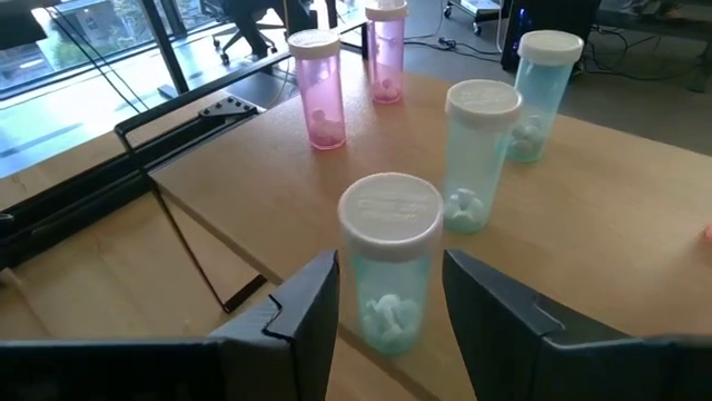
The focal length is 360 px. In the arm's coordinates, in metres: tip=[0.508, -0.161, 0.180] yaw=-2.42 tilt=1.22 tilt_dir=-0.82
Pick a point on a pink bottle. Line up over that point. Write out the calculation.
Pink bottle: at (315, 45)
Going straight down, the gripper lands at: (398, 262)
Gap right in the picture ~ -0.031 m
Gap up in the picture ~ 0.111 m
Picture right, in the arm's axes = (cos(yaw), sin(yaw)) = (cos(-2.42), sin(-2.42)) = (-0.751, -0.661)
Picture up, in the arm's axes = (-sin(yaw), cos(yaw)) = (0.661, -0.751)
Move = gap right * picture right + gap up * picture up = -0.031 * (-0.751, -0.661) + 0.111 * (0.661, -0.751) = (0.097, -0.063) m
New position = tip + move = (0.508, -0.161) + (0.097, -0.063) = (0.605, -0.224) m
Distance to move = sqrt(0.097**2 + (-0.063)**2) = 0.116 m
Lined up before moving (within 0.02 m)? 0.116 >= 0.02, so no
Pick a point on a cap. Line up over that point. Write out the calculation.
Cap: at (392, 201)
Going straight down, the gripper lands at: (398, 262)
Gap right in the picture ~ -0.001 m
Gap up in the picture ~ 0.005 m
Picture right, in the arm's axes = (cos(yaw), sin(yaw)) = (cos(-2.42), sin(-2.42)) = (-0.751, -0.661)
Picture up, in the arm's axes = (-sin(yaw), cos(yaw)) = (0.661, -0.751)
Move = gap right * picture right + gap up * picture up = -0.001 * (-0.751, -0.661) + 0.005 * (0.661, -0.751) = (0.004, -0.003) m
New position = tip + move = (0.508, -0.161) + (0.004, -0.003) = (0.512, -0.164) m
Distance to move = sqrt(0.004**2 + (-0.003)**2) = 0.005 m
Lined up before moving (within 0.02 m)? 0.005 < 0.02, so yes
